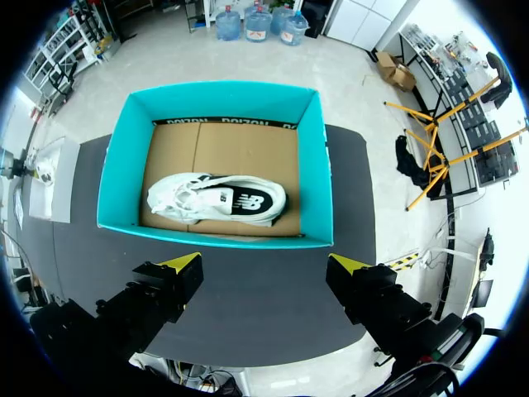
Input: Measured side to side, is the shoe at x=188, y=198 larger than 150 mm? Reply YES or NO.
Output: NO
